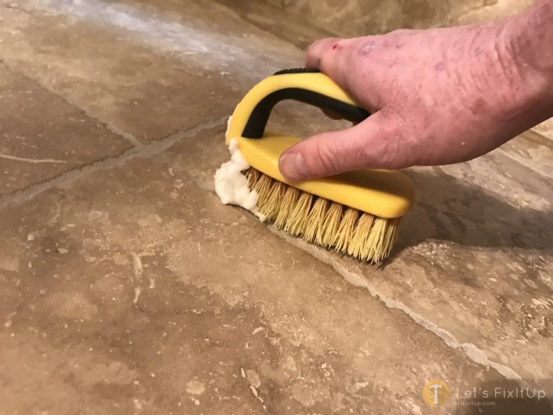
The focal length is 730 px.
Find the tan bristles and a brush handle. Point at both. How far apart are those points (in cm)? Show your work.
Tan bristles: at (323, 220), depth ≈ 50.8 cm
Brush handle: at (296, 91), depth ≈ 49.6 cm
Offset across the image ≈ 9.0 cm
Depth offset = 50.8 - 49.6 = 1.2 cm
Total distance = √(offset across the image² + depth offset²) = √(9.0² + 1.2²) = 9.1 cm
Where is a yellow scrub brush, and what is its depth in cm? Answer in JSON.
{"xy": [323, 200], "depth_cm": 50.5}
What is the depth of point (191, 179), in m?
0.550
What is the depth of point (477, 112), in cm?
43.0
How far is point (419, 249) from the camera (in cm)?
53.2
